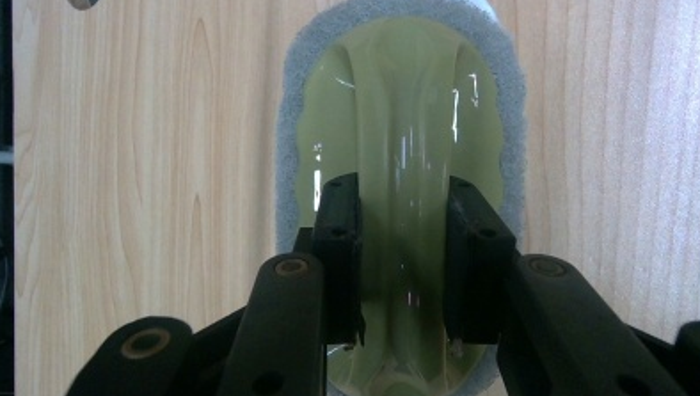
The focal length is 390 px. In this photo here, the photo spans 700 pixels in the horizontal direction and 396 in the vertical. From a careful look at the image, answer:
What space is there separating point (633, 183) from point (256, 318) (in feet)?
0.454

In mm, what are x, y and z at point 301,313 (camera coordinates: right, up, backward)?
(-8, -18, -62)

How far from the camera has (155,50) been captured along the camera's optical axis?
231 mm

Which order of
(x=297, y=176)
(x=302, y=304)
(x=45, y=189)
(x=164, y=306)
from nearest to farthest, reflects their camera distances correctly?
1. (x=302, y=304)
2. (x=297, y=176)
3. (x=164, y=306)
4. (x=45, y=189)

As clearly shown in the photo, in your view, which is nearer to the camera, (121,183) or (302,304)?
(302,304)

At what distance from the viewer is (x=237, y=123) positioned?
207 millimetres

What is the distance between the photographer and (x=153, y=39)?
23.1 centimetres

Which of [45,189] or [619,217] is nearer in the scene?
[619,217]

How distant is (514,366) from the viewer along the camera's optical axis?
0.068m

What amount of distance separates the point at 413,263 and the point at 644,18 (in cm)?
12.3

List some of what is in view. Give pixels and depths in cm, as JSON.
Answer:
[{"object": "pale wooden table", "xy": [144, 142], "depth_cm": 23.8}]

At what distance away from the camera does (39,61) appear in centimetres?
28.2

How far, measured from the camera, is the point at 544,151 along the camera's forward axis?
14.5 centimetres

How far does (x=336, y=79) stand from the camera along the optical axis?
0.345ft

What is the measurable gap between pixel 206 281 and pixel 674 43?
0.236 meters

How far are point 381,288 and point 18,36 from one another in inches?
13.92

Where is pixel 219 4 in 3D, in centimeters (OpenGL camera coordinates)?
(-7.0, 10.5, -20.9)

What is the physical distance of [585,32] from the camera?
5.39 inches
